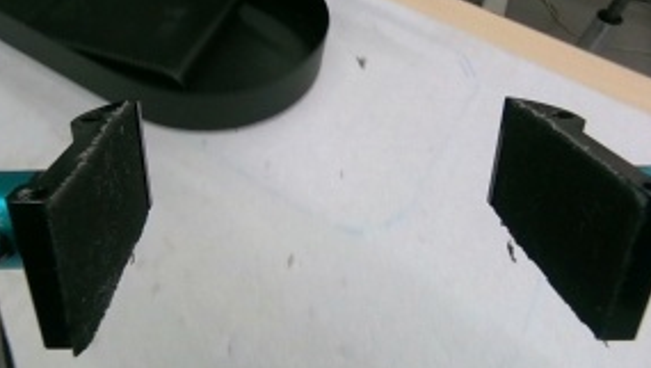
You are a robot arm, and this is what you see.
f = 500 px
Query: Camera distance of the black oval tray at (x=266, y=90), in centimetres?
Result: 26.4
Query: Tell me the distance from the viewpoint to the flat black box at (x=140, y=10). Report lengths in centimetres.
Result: 30.7
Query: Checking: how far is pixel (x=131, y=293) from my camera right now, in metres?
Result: 0.213
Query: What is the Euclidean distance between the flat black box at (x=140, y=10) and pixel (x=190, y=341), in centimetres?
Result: 21.4
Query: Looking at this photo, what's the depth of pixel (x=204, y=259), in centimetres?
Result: 22.9
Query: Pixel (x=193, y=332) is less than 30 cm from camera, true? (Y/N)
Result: Y
